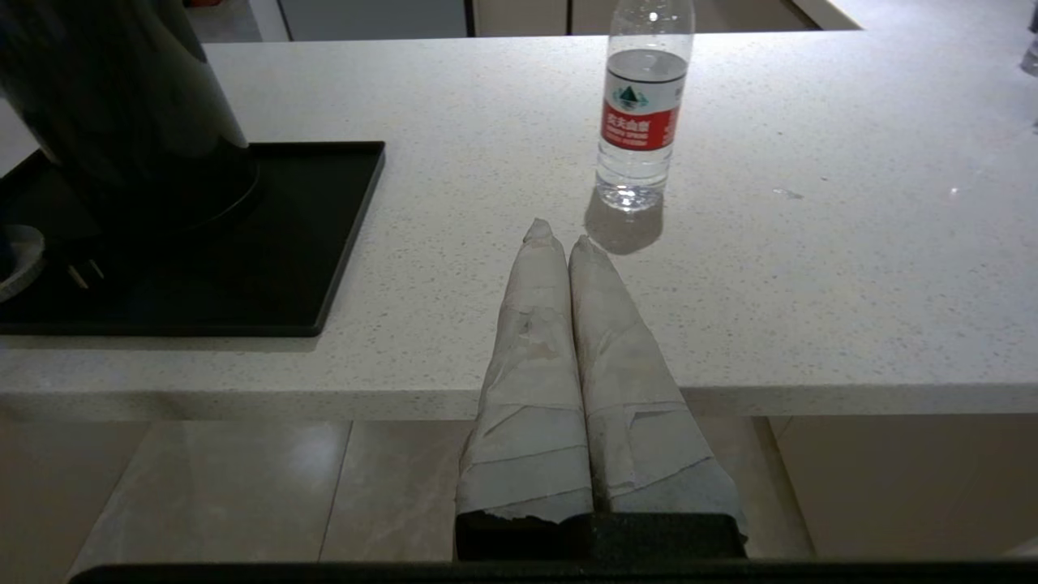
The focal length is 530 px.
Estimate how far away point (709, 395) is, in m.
0.34
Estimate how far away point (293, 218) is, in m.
0.45
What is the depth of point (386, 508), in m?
1.10
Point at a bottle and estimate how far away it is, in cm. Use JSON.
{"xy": [654, 37], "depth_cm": 36.4}
